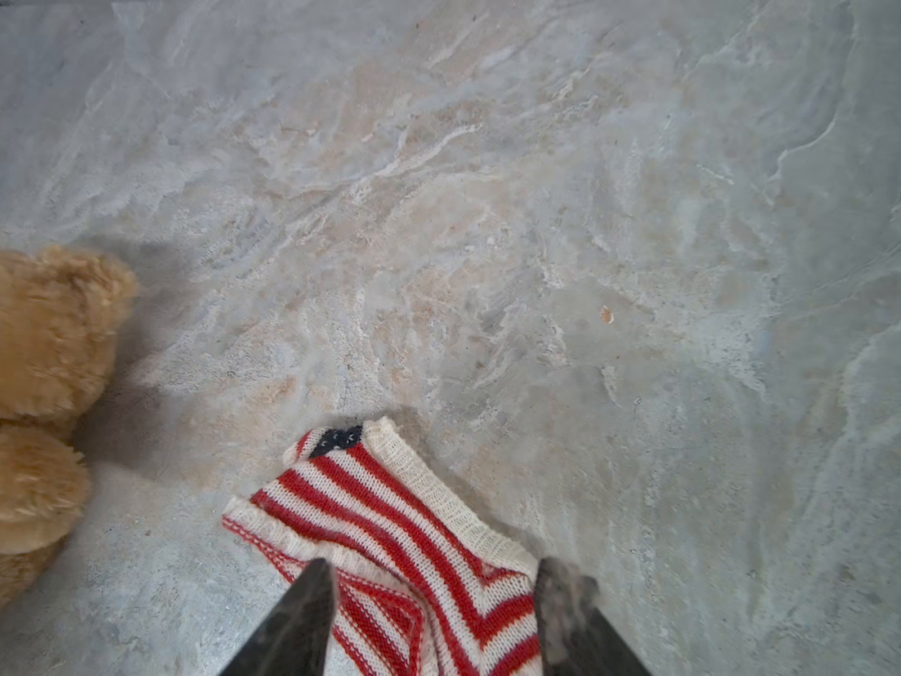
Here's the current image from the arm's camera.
In the wrist camera image, does the red-and-white striped knitted sweater at (433,578) need to be moved right or left to be at the teddy bear? left
The red-and-white striped knitted sweater at (433,578) won't move. To reach it, does the teddy bear go up or down in the image? down
Along the gripper's pointing axis, does a displacement of 4 inches leave the fingertips short of the plane level with the teddy bear? yes
